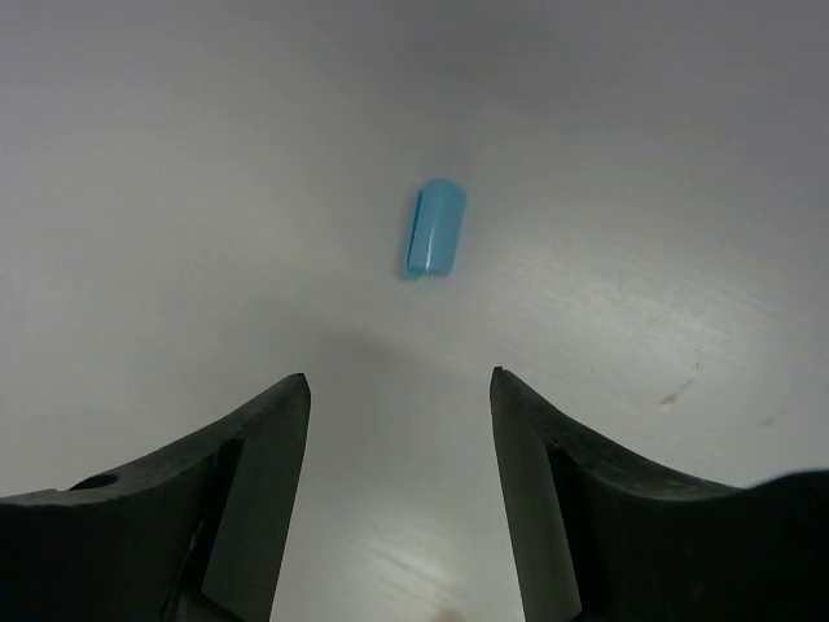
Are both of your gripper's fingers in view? Yes, both fingers can be seen.
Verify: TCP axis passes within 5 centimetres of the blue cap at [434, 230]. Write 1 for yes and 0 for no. 1
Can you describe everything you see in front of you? A small, light blue, roughly cylindrical object lies on a plain pale surface with a few dark marks on it. Two dark gripper fingers reach in from the bottom corners of the view.
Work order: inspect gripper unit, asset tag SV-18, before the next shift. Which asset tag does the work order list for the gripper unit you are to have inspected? Asset tag SV-18
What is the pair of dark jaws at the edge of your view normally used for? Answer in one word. Gripping
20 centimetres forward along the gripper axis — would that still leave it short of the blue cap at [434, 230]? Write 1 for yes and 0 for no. 0
